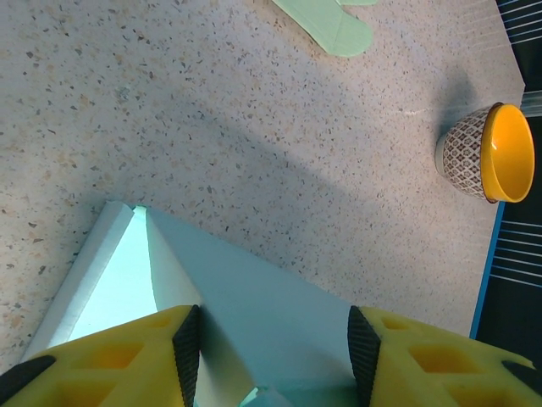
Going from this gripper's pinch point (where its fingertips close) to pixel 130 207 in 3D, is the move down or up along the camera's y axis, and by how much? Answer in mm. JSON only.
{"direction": "up", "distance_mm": 32}

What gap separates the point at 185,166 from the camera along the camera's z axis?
0.197m

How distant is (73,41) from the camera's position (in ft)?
0.504

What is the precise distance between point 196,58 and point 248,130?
0.055 meters

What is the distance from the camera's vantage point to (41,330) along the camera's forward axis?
0.156 m

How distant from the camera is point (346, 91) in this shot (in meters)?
0.288

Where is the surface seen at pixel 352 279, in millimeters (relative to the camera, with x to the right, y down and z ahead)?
(80, 74, 321)

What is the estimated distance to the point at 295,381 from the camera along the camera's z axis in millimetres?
75

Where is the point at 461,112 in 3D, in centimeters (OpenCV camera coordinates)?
(26.5, -12.6, 45.5)

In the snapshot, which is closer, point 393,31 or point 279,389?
point 279,389

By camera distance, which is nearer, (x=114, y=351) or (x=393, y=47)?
(x=114, y=351)

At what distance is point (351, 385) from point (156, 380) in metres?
0.050

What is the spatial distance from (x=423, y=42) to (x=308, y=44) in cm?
19.3

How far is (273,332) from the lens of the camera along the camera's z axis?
0.099 m

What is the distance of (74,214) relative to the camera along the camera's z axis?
6.34 inches

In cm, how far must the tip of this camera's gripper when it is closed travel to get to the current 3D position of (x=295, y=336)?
1.6

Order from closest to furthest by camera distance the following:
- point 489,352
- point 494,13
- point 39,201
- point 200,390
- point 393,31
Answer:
point 489,352 → point 200,390 → point 39,201 → point 393,31 → point 494,13

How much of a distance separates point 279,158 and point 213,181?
0.192ft

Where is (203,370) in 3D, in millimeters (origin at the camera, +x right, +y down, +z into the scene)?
(-19, 47, 93)

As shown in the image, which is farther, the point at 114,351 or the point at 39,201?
the point at 39,201

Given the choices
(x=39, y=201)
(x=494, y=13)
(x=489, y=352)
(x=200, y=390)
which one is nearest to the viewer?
(x=489, y=352)

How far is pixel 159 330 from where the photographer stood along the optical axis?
0.244ft

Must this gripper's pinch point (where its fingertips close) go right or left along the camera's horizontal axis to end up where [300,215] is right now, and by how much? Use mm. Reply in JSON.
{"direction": "right", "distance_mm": 22}

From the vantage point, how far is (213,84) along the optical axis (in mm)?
204

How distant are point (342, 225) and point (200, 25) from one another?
19.8 centimetres

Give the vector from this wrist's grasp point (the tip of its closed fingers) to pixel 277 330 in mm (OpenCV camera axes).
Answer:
(1, 5, 9)

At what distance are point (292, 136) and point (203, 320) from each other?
0.182m
